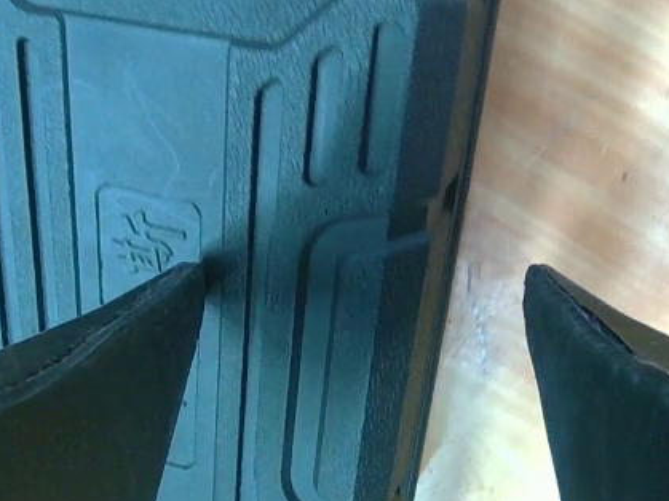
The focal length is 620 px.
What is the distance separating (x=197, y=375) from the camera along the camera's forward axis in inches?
6.32

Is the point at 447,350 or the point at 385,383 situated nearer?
the point at 385,383

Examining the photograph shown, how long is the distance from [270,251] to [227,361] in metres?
0.032

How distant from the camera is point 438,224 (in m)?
0.134

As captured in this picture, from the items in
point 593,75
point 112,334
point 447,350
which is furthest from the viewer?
point 447,350

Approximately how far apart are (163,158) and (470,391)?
13.6 centimetres

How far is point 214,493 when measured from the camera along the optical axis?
17.2 cm

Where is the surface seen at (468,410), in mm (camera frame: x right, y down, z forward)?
(48, 57, 224)

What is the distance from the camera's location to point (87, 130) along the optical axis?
149 mm

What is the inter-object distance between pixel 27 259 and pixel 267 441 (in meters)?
0.078

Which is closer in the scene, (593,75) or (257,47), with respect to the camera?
(257,47)

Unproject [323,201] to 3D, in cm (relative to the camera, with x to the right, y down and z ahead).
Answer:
(-0.2, -1.0, 13.2)

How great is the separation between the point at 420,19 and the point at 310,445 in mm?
102

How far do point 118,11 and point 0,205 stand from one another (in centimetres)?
6.3

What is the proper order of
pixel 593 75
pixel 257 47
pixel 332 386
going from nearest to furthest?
pixel 257 47
pixel 332 386
pixel 593 75

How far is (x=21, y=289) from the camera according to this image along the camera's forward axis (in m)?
0.173

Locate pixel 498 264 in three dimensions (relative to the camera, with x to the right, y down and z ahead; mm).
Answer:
(54, 4, 199)

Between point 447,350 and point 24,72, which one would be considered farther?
point 447,350

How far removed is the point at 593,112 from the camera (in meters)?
0.172

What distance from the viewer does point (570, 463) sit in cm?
11.4

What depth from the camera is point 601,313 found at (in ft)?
0.357

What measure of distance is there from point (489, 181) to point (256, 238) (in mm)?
83

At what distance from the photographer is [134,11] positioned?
0.135 m
